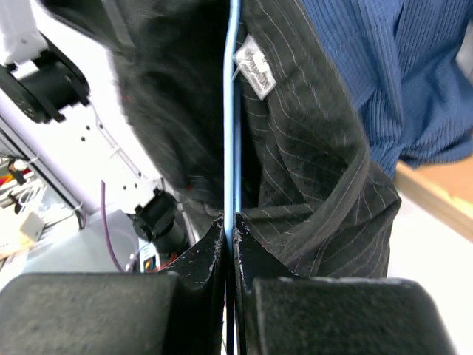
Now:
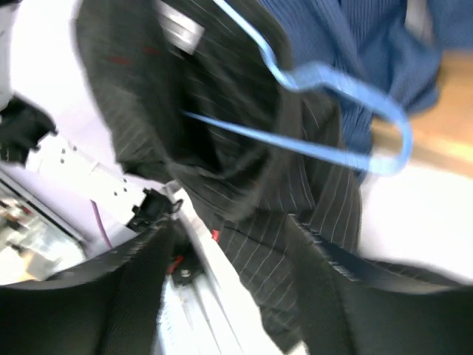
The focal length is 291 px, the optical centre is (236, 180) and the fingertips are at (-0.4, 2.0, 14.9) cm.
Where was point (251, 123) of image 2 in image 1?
[295, 198]
